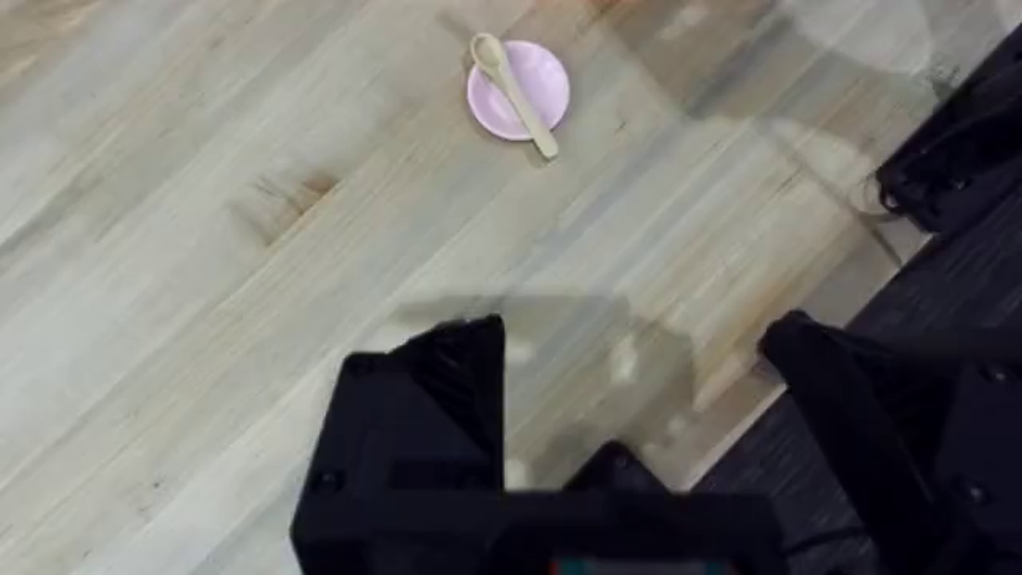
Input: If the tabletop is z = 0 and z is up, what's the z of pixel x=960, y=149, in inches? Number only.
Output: 1.5
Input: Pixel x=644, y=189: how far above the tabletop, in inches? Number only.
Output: 0.0
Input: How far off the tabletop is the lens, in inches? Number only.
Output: 17.6
